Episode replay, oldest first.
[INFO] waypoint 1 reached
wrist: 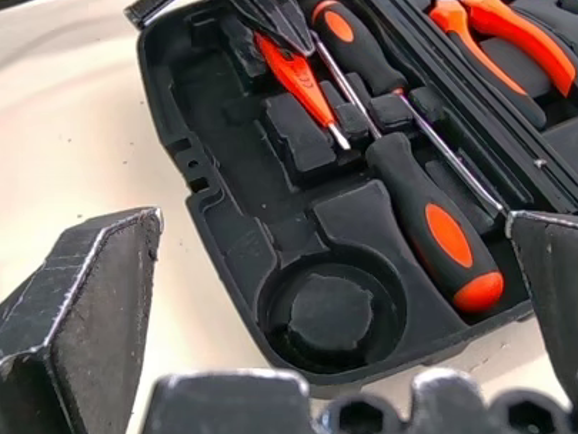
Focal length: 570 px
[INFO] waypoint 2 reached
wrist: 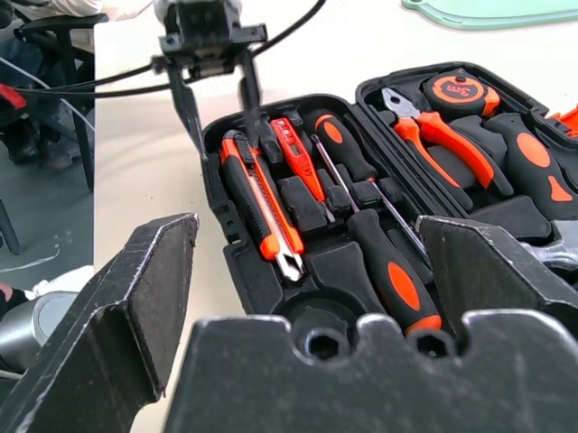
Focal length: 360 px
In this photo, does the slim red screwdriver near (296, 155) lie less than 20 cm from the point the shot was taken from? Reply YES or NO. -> NO
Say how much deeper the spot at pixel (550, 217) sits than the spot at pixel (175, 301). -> 15.8 cm
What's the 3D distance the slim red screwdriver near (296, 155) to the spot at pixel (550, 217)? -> 18.5 cm
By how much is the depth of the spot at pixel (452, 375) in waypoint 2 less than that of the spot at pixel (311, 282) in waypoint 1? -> 19.0 cm
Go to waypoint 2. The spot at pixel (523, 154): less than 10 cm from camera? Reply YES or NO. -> NO
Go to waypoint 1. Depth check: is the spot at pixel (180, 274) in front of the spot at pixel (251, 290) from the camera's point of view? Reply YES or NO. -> NO
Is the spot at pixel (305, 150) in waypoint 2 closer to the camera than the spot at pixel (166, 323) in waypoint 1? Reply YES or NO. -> NO
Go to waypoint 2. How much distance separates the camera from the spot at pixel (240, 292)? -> 21.8 cm
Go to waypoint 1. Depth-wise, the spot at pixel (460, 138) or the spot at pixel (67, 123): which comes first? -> The spot at pixel (460, 138)
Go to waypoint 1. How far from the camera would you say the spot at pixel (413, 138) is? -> 27.8 cm
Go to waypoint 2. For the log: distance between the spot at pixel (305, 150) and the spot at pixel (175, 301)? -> 24.7 cm
